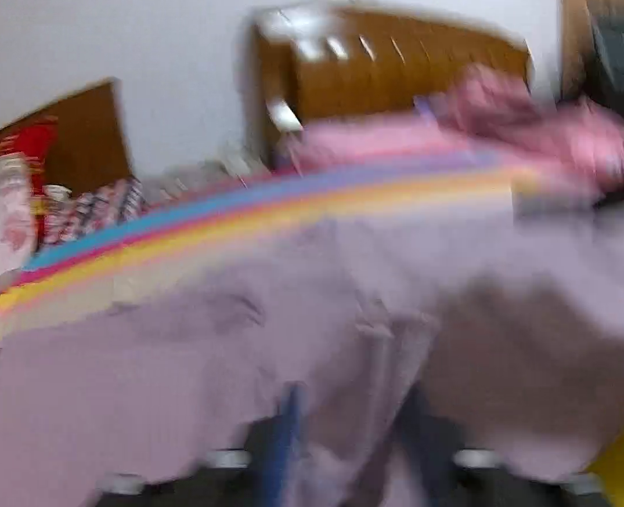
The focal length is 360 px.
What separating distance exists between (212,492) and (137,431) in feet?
0.477

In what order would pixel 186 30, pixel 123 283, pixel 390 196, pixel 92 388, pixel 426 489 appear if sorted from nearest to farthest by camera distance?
pixel 426 489
pixel 92 388
pixel 123 283
pixel 390 196
pixel 186 30

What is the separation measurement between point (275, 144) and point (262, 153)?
5.03 inches

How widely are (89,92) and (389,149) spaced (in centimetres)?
123.3

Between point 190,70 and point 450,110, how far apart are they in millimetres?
1119

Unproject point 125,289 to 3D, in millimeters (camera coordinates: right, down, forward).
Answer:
(-190, 30, 329)

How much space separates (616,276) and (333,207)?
1.102 ft

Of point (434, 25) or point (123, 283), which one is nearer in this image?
point (123, 283)

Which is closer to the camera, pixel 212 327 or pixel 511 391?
pixel 511 391

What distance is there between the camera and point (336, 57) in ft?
4.743

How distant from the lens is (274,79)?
4.702ft

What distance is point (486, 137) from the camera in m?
1.135

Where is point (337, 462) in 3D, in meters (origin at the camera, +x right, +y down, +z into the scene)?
(0.010, 0.093, 0.142)

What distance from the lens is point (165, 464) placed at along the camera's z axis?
152mm

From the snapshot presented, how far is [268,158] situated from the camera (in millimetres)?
1580

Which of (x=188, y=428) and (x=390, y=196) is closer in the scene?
(x=188, y=428)

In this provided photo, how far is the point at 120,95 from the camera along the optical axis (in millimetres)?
1270

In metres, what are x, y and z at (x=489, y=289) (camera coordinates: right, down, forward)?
(0.140, 0.026, 0.261)

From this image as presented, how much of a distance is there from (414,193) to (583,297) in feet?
0.925

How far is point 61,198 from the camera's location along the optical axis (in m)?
1.243

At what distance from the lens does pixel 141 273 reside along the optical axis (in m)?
0.354

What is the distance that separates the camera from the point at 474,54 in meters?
1.711

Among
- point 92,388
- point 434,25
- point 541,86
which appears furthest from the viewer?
point 541,86
